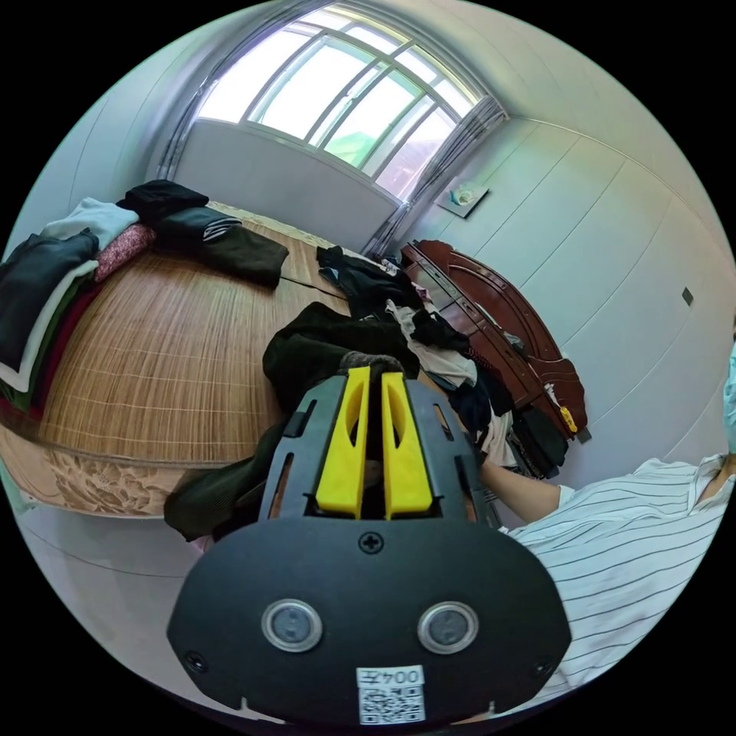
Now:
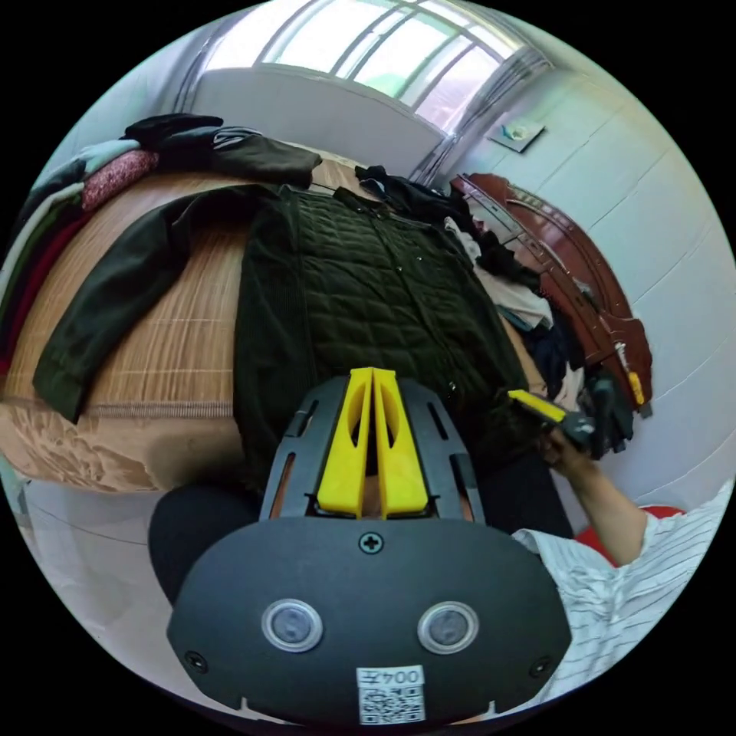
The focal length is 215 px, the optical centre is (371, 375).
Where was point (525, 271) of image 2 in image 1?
[456, 336]
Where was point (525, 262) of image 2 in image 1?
[459, 325]
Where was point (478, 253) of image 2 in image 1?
[413, 329]
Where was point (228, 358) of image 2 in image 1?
[240, 436]
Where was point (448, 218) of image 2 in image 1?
[388, 301]
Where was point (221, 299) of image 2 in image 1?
[230, 397]
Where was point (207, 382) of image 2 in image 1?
[231, 450]
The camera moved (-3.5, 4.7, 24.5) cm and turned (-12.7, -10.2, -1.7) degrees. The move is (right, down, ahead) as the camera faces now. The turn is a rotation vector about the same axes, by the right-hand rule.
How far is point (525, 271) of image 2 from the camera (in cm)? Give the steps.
In image 1: (456, 336)
Lens distortion: too large to triangulate
Depth ≈ 91.6 cm
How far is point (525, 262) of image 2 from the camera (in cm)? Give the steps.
In image 1: (459, 325)
Lens distortion: too large to triangulate
Depth ≈ 121.7 cm
